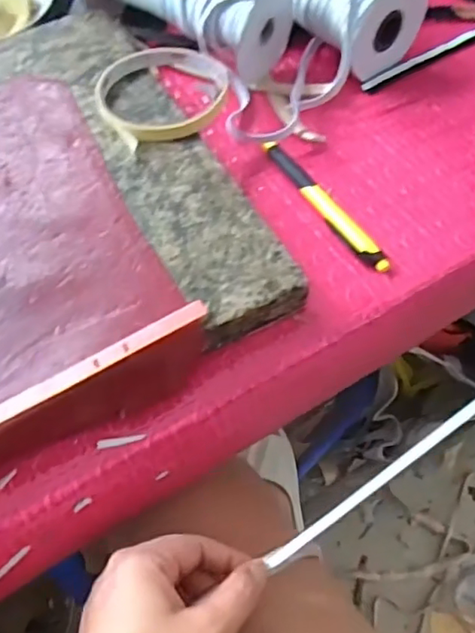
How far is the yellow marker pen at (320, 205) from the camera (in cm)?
36.3
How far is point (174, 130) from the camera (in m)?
0.38
